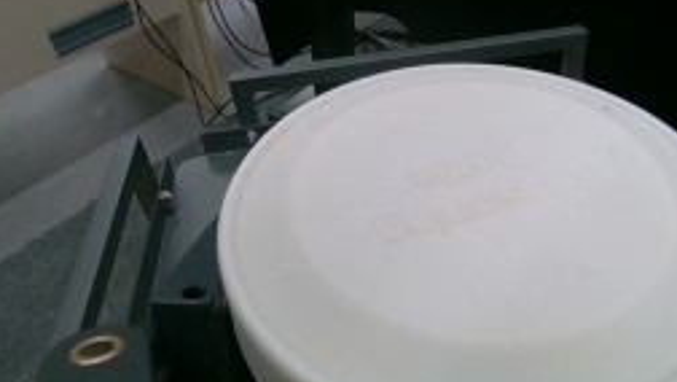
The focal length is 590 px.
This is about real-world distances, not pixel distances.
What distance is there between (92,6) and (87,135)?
542 millimetres

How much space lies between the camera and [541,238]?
6.7 centimetres

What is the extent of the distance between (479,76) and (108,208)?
261 millimetres

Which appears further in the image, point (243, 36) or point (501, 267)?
point (243, 36)

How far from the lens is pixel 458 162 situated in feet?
0.253

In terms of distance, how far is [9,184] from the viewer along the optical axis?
168.3 centimetres

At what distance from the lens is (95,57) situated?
90.52 inches

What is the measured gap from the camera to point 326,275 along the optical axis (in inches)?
2.61

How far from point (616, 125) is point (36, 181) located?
1.833m

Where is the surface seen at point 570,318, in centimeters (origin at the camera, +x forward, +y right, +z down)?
(6.0, 2.5, 1.4)

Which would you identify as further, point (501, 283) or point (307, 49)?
point (307, 49)

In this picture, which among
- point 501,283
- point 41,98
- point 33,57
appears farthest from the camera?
point 41,98

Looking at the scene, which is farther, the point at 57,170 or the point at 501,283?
the point at 57,170

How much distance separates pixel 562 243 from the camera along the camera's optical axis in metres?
0.066

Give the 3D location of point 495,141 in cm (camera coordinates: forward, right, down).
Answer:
(7.9, 2.2, -0.7)

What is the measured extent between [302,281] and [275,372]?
0.010 m

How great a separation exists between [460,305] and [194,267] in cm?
3.8

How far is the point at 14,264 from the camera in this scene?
1432 mm

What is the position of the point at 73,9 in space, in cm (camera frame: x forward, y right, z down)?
(140.5, -60.7, -41.9)

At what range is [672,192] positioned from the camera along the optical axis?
71 mm

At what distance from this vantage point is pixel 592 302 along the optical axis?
61mm

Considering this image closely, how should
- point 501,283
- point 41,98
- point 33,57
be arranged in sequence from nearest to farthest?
point 501,283 < point 33,57 < point 41,98

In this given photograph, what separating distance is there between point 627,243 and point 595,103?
0.087ft
